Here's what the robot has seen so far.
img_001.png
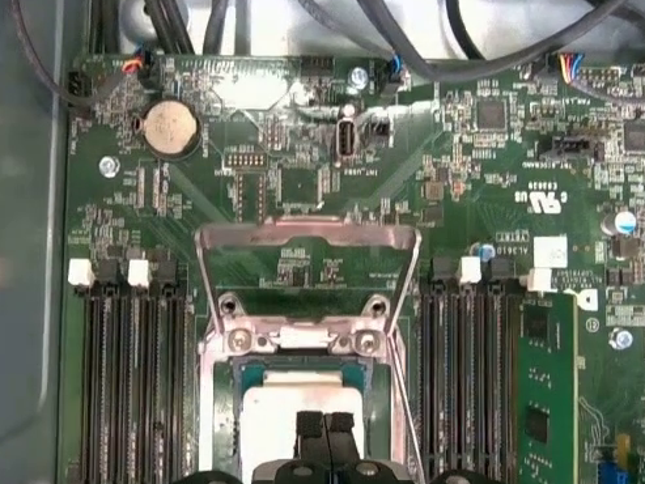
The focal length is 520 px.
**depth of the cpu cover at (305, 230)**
Roughly 196 millimeters from the viewpoint.

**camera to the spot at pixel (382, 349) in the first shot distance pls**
192 millimeters, roughly.

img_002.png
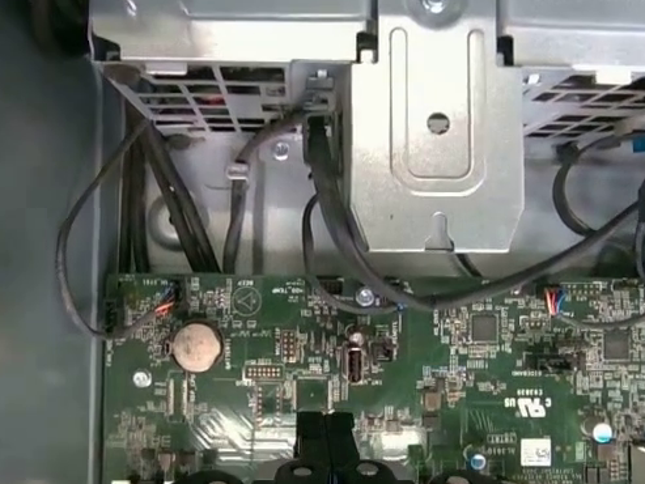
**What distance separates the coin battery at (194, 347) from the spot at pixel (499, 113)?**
It comes to 145 millimeters.

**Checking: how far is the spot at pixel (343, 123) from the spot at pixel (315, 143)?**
My estimate is 12 millimeters.

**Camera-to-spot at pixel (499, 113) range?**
Close to 146 millimeters.

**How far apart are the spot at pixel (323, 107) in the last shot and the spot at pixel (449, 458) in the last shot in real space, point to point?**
My estimate is 156 millimeters.

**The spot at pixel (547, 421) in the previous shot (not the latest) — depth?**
That's 175 millimeters.

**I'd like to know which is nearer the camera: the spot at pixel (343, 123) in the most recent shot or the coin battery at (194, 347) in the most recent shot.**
The spot at pixel (343, 123) in the most recent shot is in front.

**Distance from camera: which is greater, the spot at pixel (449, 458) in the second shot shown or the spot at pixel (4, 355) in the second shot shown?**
The spot at pixel (449, 458) in the second shot shown is the farther one.

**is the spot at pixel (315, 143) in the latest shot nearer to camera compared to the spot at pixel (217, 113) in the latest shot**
Yes

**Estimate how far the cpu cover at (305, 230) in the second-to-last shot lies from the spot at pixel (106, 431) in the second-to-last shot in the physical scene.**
Estimated: 104 millimeters.

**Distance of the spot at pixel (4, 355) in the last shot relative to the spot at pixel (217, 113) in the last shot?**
Roughly 112 millimeters in a straight line.

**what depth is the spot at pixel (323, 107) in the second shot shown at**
The spot at pixel (323, 107) in the second shot shown sits about 173 millimeters away.

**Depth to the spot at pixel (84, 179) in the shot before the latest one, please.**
It's 191 millimeters away.

